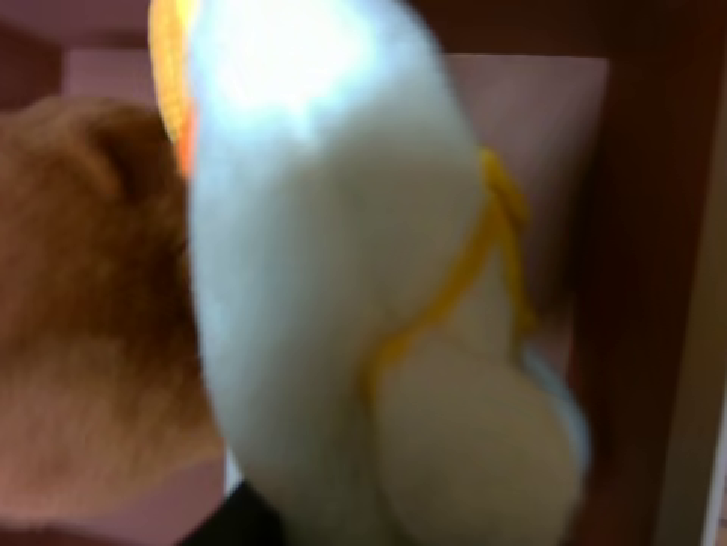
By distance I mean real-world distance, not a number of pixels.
Say how far the spot at (179, 385) is from the spot at (121, 37).
0.12 metres
Say how far the spot at (597, 363) is from the spot at (326, 305).
0.09 metres
Say how far the spot at (358, 325) is from the spot at (74, 152).
0.08 metres
The spot at (121, 37) — depth?
0.16 metres
What's the depth of the spot at (326, 305) in this frame?
0.07 metres
